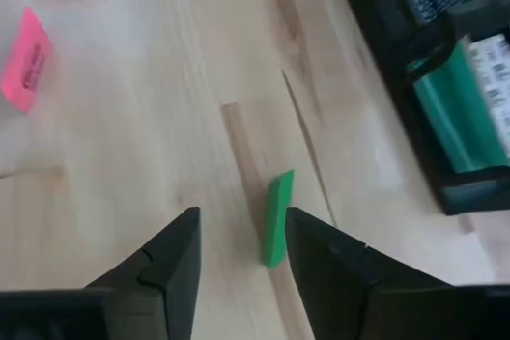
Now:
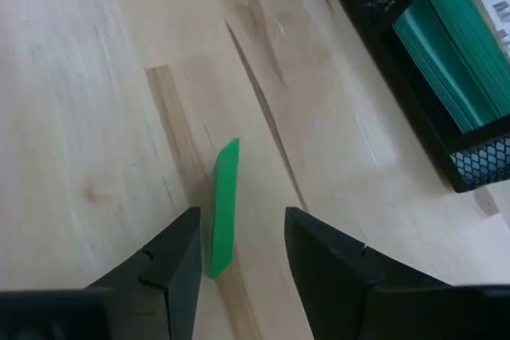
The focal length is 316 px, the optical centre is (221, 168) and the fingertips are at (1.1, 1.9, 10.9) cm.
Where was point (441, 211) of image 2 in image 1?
[432, 227]
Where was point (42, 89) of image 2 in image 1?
[145, 116]
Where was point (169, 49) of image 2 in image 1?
[238, 89]
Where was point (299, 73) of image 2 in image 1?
[336, 115]
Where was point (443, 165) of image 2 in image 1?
[439, 194]
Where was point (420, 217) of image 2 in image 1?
[416, 230]
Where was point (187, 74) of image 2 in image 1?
[251, 111]
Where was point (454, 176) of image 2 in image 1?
[446, 203]
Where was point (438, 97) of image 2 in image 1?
[441, 143]
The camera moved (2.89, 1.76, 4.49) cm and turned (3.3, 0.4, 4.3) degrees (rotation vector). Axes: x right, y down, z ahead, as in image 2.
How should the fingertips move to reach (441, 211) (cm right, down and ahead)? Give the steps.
In image 1: (432, 227)
Lens distortion: small
Without the rotation = (432, 227) rotated by (-3.3, -0.4, -4.3) degrees = (436, 230)
Disparity in y = 230 - 211 = 19 px
Pixels from centre = 230 - 168 = 62 px
Depth = (focal length · move down - pixels from centre · move ahead) / disparity = (316 · 1.76 - 62 · 4.49) / 19 = (556.16 - 278.38) / 19 = 277.78 / 19 = 14.6 cm
Right of the camera = (x - centre x) · depth / focal length = (441 - 221) · 14.6 / 316 = 10.2 cm
Down from the camera = (y - centre y) · depth / focal length = (211 - 168) · 14.6 / 316 = 2.0 cm
Offset = (right, down, depth) - fingertips = (10.2, 2.0, 14.6) - (1.1, 1.9, 10.9) = (9.1, 0.1, 3.7) cm
Between the fingers? no
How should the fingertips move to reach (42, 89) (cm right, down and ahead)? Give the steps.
In image 1: (145, 116)
Lens distortion: small
Without the rotation = (145, 116) rotated by (-3.3, -0.4, -4.3) degrees = (140, 140)
Disparity in x = 140 - 42 = 98 px
Pixels from centre = 140 - 221 = -81 px
Depth = (focal length · move right - pixels from centre · move ahead) / disparity = (316 · 2.89 - (-81) · 4.49) / 98 = (913.24 - (-363.69)) / 98 = 1276.93 / 98 = 13.0 cm
Right of the camera = (x - centre x) · depth / focal length = (42 - 221) · 13.0 / 316 = -7.4 cm
Down from the camera = (y - centre y) · depth / focal length = (89 - 168) · 13.0 / 316 = -3.2 cm
Offset = (right, down, depth) - fingertips = (-7.4, -3.2, 13.0) - (1.1, 1.9, 10.9) = (-8.5, -5.1, 2.1) cm
Between the fingers? no
